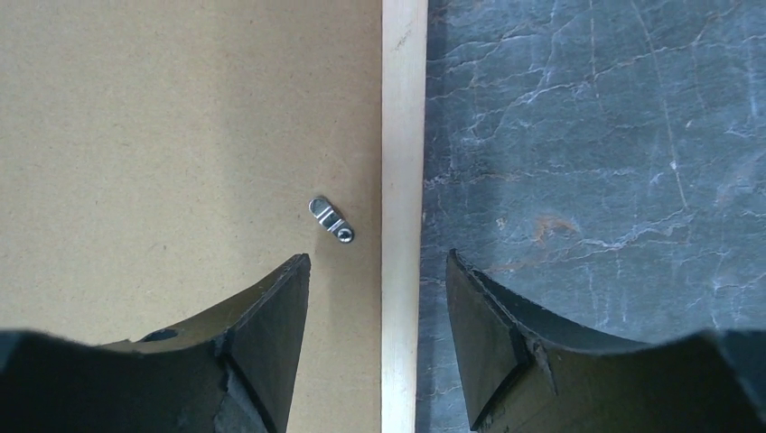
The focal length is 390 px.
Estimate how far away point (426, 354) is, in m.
0.184
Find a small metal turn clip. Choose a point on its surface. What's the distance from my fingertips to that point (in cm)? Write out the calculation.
Where the fingertips would meet: pixel (376, 261), depth ≈ 15.0 cm
Small metal turn clip: pixel (328, 216), depth ≈ 16.7 cm
Forward = object depth − fingertip depth = 16.7 − 15.0 = 1.7 cm
Right of the fingertips ≈ -2.1 cm
Down from the fingertips ≈ -1.8 cm
Straight-line distance = √(forward² + right² + down²) = √(1.7² + (-2.1)² + (-1.8)²) = 3.2 cm
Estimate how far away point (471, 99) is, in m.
0.154
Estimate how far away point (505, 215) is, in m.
0.166
